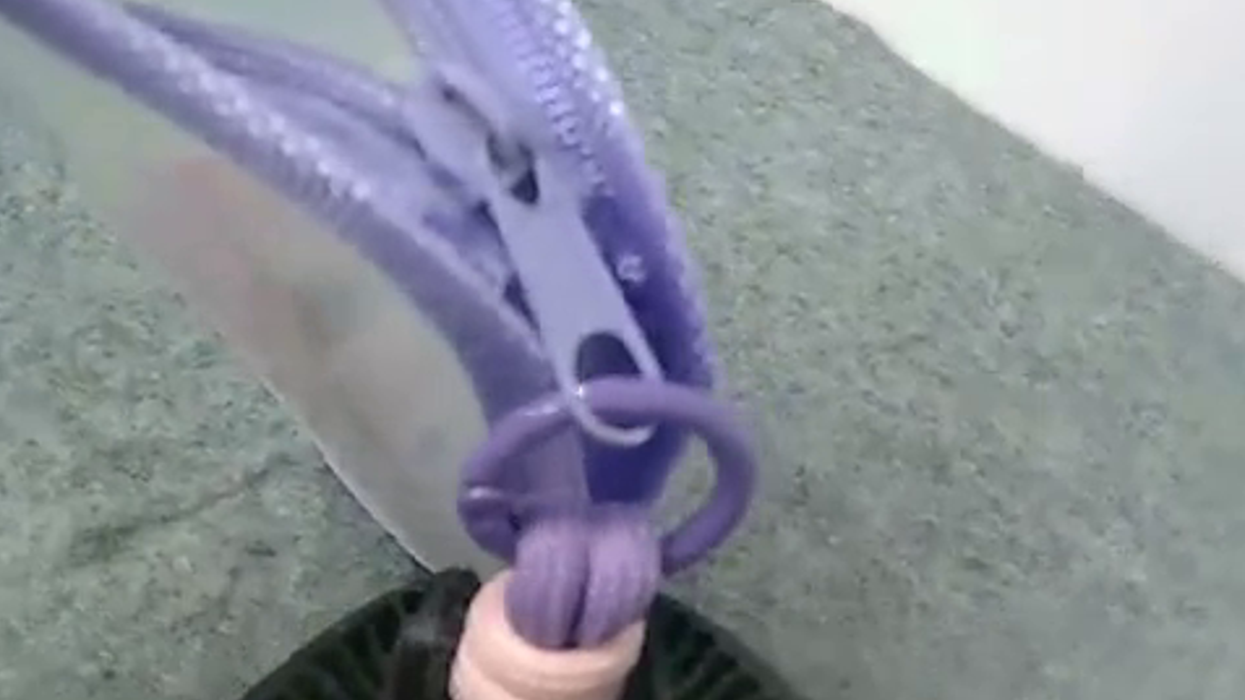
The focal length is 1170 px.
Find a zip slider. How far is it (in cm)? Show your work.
Position in the image: (591, 333)
Opposite edges: (443, 69), (650, 435)
Apparent size = sqrt((650 - 443)^2 + (435 - 69)^2) = 420 px
Physical size ≈ 3.8 cm
Depth = focal length * physical size / apparent size = 1170 * 3.8 / 420 = 10.6 cm
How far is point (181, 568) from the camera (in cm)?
25.9
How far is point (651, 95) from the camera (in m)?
0.421
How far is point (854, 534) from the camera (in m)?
0.304
